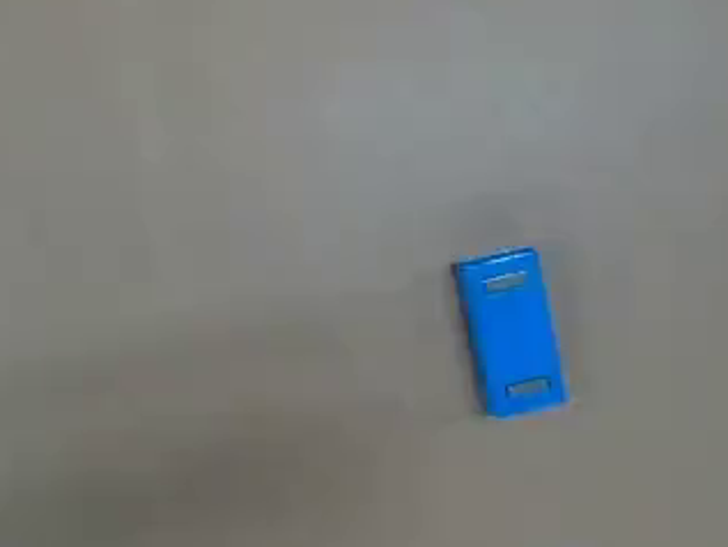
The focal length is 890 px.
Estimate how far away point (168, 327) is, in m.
0.626
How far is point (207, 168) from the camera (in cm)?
62.1
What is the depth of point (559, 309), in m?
0.627
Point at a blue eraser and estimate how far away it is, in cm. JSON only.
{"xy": [510, 332], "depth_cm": 59.8}
